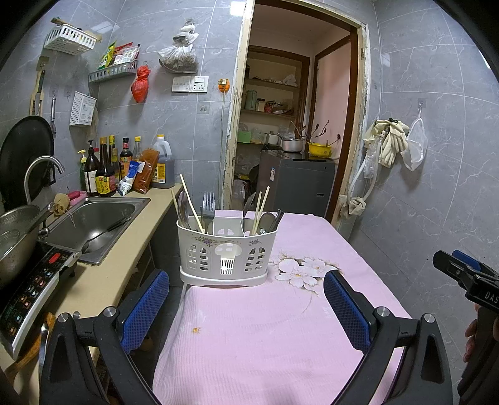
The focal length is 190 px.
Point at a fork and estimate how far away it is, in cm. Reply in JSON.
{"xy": [208, 198], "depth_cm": 38.7}
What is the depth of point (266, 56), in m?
1.628
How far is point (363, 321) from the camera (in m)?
0.059
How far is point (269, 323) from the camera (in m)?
0.301
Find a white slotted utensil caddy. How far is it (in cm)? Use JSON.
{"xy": [224, 258], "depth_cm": 33.9}
